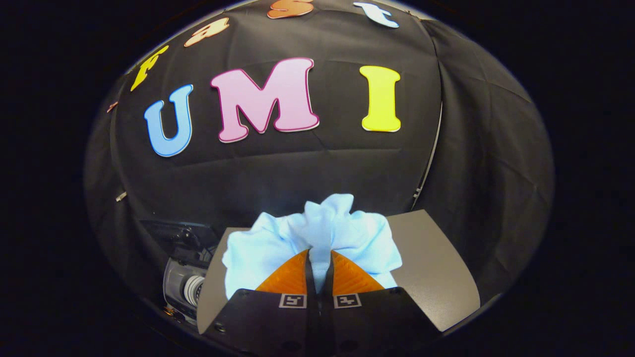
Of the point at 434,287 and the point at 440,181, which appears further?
the point at 440,181

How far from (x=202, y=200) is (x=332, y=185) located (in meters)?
0.578

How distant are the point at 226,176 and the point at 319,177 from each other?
355mm

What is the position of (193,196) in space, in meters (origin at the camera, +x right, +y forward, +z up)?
(-0.575, 0.560, -0.057)

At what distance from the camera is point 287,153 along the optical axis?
1.744 ft

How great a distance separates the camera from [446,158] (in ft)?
1.858

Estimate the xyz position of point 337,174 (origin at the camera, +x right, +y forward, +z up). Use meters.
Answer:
(0.059, 0.599, 0.044)

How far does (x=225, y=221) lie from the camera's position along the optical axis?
653mm

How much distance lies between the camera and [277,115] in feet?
1.506

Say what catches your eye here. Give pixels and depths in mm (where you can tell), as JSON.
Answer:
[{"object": "washing machine", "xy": [186, 285]}, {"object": "pale blue garment", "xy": [317, 238]}, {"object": "booth wall", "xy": [278, 173], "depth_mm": 565}, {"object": "grey flat panel", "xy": [436, 267], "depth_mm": 160}]

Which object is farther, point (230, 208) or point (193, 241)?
point (230, 208)

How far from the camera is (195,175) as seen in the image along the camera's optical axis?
518 mm

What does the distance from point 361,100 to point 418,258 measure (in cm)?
52.5

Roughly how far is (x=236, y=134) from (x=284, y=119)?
0.171 metres

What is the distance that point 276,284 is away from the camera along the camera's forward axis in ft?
0.278

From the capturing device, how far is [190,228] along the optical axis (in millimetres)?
303

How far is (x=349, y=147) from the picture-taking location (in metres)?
0.547

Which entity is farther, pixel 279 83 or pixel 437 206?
pixel 437 206
